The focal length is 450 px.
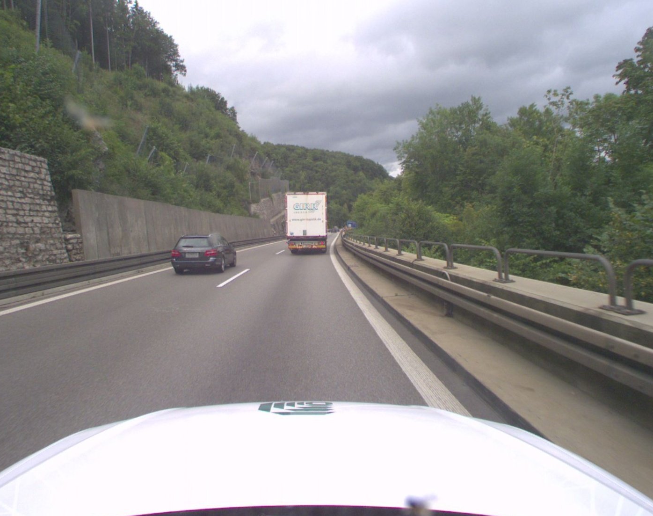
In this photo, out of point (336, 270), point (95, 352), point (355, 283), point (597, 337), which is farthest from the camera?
point (336, 270)

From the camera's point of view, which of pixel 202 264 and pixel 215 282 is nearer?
pixel 215 282

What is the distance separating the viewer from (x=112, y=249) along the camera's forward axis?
669 inches

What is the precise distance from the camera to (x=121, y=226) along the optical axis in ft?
59.4

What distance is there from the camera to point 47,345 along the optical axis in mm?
6034

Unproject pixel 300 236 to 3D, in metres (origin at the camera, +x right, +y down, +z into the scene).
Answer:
(-1.74, -1.36, 27.51)

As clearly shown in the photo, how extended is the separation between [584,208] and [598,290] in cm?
658

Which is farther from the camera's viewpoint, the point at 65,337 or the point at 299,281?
the point at 299,281

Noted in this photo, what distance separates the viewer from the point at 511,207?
18265 millimetres

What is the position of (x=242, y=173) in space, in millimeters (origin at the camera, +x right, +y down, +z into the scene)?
(-13654, -13325, 70763)

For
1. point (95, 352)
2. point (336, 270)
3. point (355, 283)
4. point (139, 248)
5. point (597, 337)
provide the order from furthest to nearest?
point (139, 248)
point (336, 270)
point (355, 283)
point (95, 352)
point (597, 337)

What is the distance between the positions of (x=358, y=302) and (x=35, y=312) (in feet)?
21.4

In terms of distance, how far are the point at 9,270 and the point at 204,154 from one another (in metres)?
54.8

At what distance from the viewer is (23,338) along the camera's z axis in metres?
6.46

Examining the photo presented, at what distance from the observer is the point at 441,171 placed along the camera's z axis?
62.6 meters

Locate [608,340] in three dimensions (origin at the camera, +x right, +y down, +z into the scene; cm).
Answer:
(191, 55, 333)

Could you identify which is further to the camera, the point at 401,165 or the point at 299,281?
the point at 401,165

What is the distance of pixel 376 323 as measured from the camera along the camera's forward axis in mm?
7597

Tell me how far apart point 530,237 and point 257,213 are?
161 ft

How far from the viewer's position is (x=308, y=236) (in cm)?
2757

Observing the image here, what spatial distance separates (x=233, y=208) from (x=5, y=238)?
40.2 metres

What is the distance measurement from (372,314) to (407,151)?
189 ft

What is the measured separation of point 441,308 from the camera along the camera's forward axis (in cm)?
772
